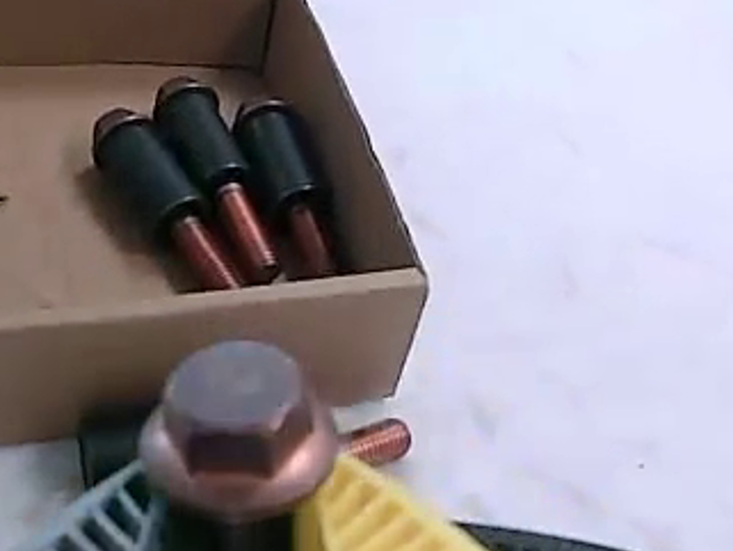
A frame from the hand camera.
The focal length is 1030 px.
* **Euclidean the cardboard box seen at x=5, y=371–the bolt seen at x=238, y=430:** 148mm
* **the cardboard box seen at x=5, y=371 vs the bolt seen at x=238, y=430 farther:** the cardboard box
* **estimated depth of point x=658, y=462:** 288mm
* **estimated depth of point x=674, y=394:** 311mm
* **3D distance between point x=498, y=245 and point x=517, y=243:** 7mm
